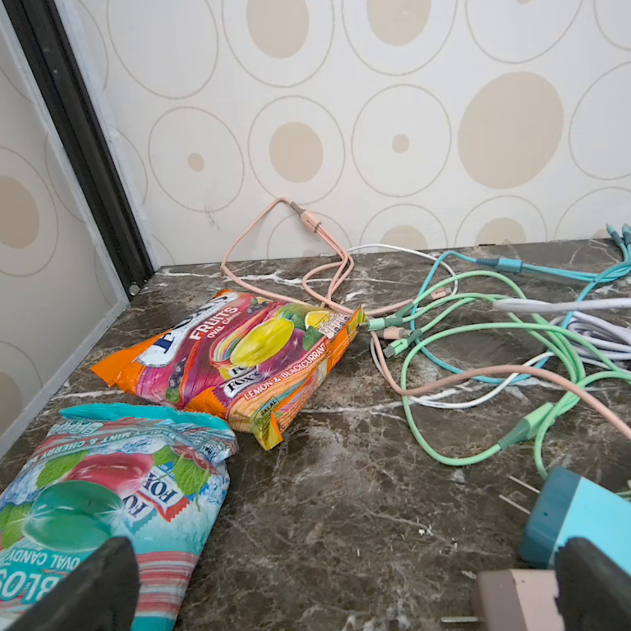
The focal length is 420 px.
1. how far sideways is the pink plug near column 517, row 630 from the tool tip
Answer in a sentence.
To line the gripper up with the pink plug near column 517, row 630, it needs to move 0.062 metres to the right.
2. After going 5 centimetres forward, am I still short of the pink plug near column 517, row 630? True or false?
false
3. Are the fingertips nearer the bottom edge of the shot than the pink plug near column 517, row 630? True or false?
False.
